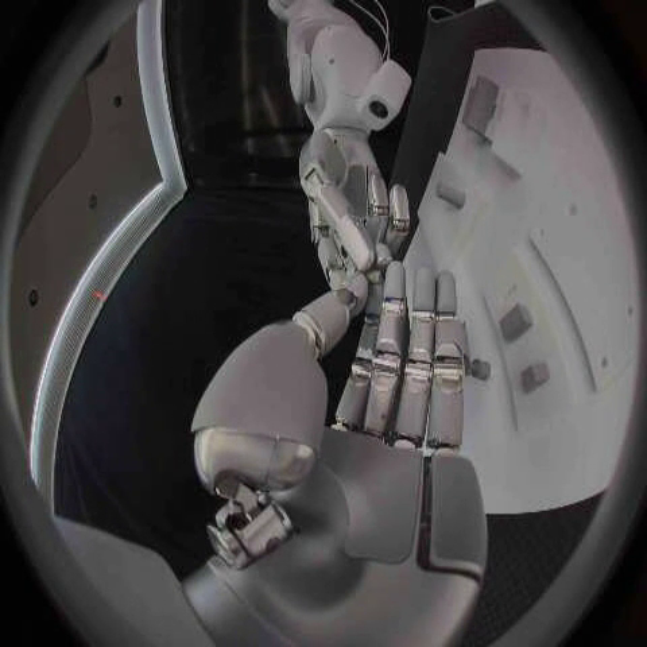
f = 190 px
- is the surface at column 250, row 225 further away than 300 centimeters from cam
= No
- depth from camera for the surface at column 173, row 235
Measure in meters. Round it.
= 1.04
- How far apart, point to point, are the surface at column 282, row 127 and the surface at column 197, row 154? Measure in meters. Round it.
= 0.82
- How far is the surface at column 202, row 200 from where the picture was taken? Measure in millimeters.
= 1246
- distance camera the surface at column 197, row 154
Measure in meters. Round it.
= 1.07
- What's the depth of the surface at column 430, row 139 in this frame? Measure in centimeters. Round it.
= 28
